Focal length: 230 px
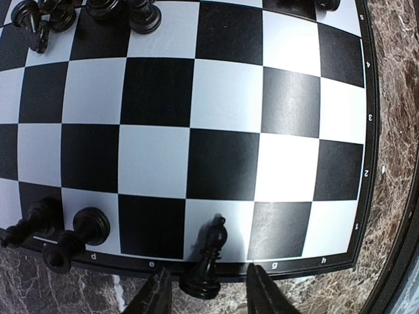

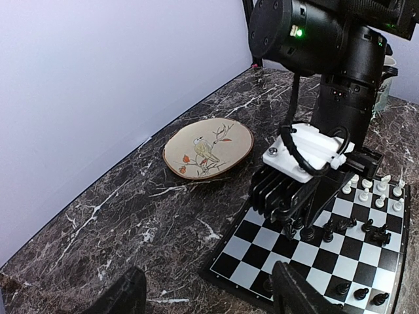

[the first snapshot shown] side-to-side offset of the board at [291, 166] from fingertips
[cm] 3.9cm to the right
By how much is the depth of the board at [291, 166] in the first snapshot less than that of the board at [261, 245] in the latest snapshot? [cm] 20.0cm
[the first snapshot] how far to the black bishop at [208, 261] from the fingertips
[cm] 0.8cm
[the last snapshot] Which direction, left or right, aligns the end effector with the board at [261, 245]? right
